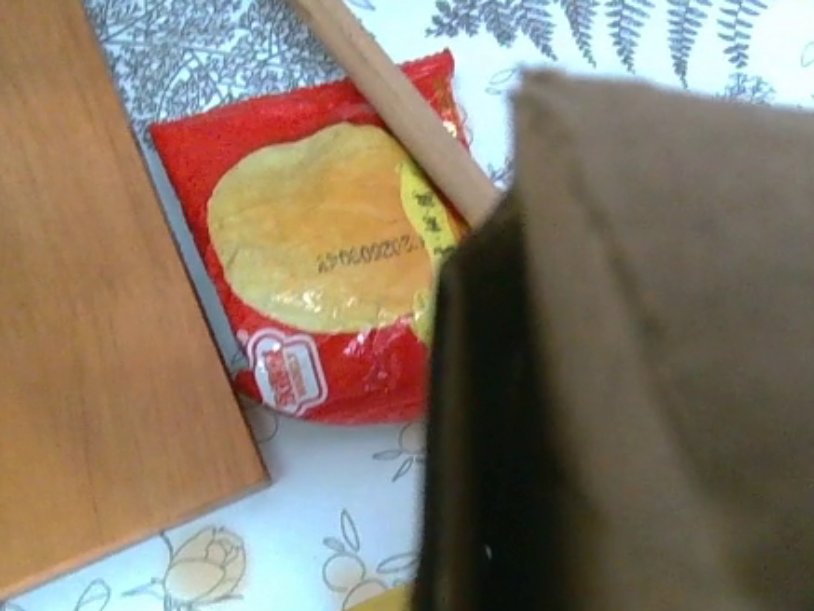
1. If this photo were flipped vertically, which side of the red packet at (326, 263) would the orange-brown wooden block at (13, 263) appear on, left or right?
left
2. Splitting the picture with one vertical line so the orange-brown wooden block at (13, 263) and the red packet at (326, 263) land on different sides, which side gets the red packet at (326, 263): left or right?
right
